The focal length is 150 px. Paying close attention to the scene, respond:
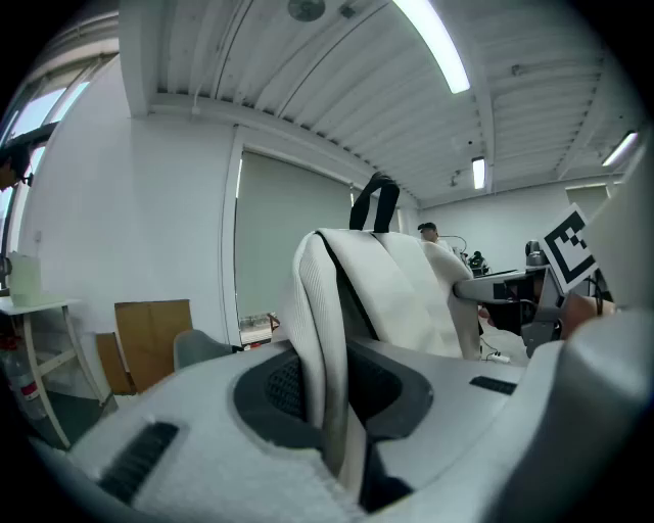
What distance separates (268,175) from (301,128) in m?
0.744

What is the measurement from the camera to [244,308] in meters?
1.355

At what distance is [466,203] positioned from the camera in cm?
287.7

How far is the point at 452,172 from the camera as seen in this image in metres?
2.304

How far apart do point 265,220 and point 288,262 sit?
0.521 metres

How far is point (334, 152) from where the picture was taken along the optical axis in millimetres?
1848

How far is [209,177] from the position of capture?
3.431 ft

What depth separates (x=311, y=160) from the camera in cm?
179.3

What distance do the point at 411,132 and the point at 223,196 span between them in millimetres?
2394

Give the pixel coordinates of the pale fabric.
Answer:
(322,337)

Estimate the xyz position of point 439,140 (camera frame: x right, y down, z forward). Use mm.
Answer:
(1657, -1784, 1608)

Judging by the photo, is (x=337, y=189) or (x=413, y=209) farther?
(x=413, y=209)

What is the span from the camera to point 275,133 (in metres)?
1.379

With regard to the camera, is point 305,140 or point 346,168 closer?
point 305,140

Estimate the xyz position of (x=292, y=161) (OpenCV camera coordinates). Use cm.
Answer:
(-43.5, -126.9, 173.4)

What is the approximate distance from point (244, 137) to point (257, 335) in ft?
6.940

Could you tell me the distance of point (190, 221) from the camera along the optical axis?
96.0cm
